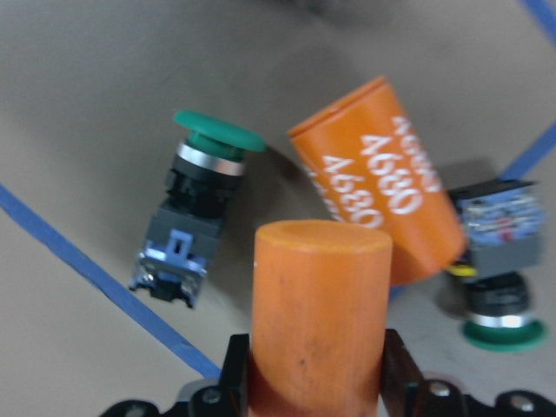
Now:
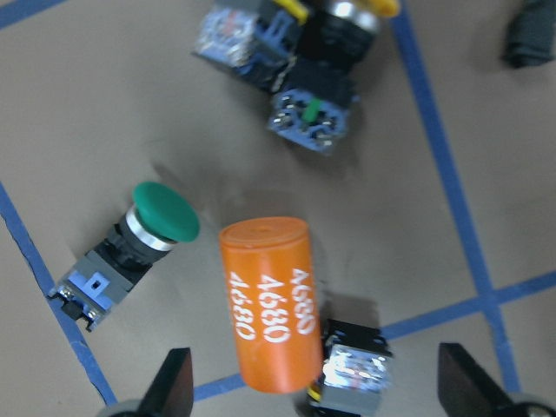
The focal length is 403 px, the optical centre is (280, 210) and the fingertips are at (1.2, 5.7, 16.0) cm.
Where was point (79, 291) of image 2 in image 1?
[162, 263]
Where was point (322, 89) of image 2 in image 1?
out of view
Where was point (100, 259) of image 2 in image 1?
[171, 214]
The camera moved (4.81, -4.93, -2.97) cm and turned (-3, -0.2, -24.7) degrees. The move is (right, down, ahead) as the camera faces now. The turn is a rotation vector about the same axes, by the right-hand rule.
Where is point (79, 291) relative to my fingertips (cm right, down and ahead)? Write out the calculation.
Same point in image 1: (162, 263)
Lens distortion: small
With the camera's turn undone = (162, 263) rotated by (3, 0.2, 24.7) degrees = (157, 189)
Parallax in y = 189 - 291 = -102 px
Pixels from centre = 189 - 210 = -21 px
Depth = (focal length × move down - pixels from centre × move ahead) / parallax = (403 × (-4.93) - (-21) × (-2.97)) / (-102) = (-1986.79 - 62.37) / (-102) = -2049.16 / (-102) = 20.1 cm
Right of the camera = (x - centre x) × depth / focal length = (79 - 280) × 20.1 / 403 = -10.0 cm
Down from the camera = (y - centre y) × depth / focal length = (291 - 210) × 20.1 / 403 = 4.0 cm
From the fingertips = (right, down, depth) - fingertips = (-10.0, 4.0, 20.1) - (1.2, 5.7, 16.0) = (-11.2, -1.7, 4.1) cm
Would closing now pinch that exact spot? no
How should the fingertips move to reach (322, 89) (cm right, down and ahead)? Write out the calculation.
Same point in image 1: out of view, so can't triangulate
Depth ≈ 18.3 cm
Right of the camera = (x - centre x) × depth / focal length = (322 - 280) × 18.3 / 403 = 1.9 cm
Down from the camera = (y - centre y) × depth / focal length = (89 - 210) × 18.3 / 403 = -5.5 cm
From the fingertips = (right, down, depth) - fingertips = (1.9, -5.5, 18.3) - (1.2, 5.7, 16.0) = (0.7, -11.2, 2.3) cm
Would closing now pinch that exact spot? no
